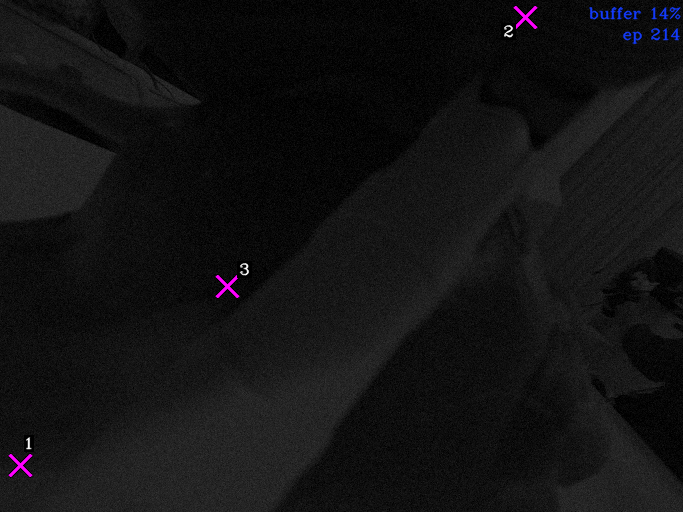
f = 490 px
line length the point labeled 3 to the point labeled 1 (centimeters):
4
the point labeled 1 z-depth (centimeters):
8
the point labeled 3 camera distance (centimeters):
8
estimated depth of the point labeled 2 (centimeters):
6
